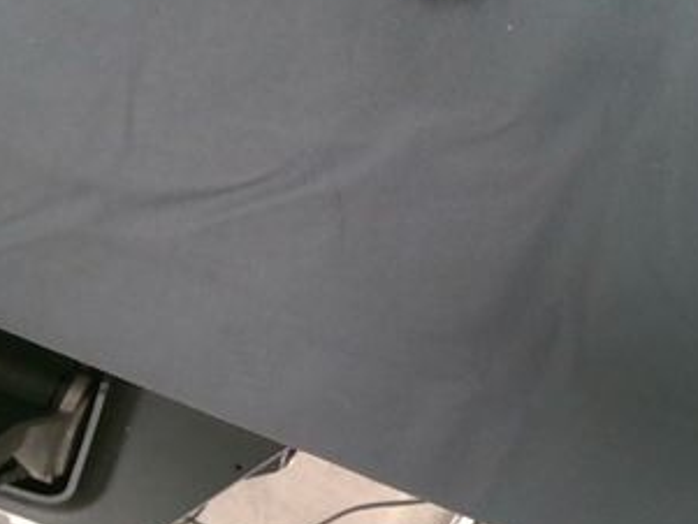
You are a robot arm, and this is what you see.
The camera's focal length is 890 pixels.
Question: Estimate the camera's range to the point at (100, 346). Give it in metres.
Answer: 0.327 metres.

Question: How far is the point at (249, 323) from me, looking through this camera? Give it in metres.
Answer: 0.322 metres.

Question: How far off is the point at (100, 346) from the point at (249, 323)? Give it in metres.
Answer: 0.057 metres.

